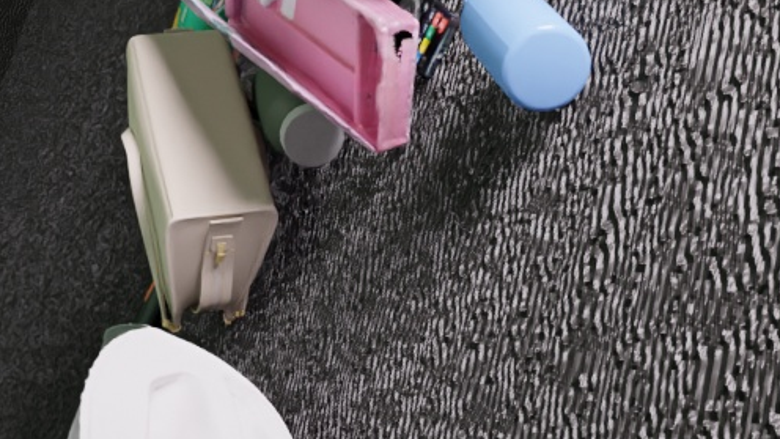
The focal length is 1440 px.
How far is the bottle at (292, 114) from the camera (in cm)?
104.0
